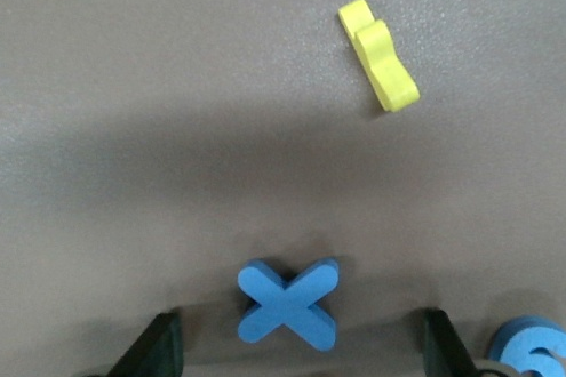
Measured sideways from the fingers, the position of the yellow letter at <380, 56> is 0.023 m right.
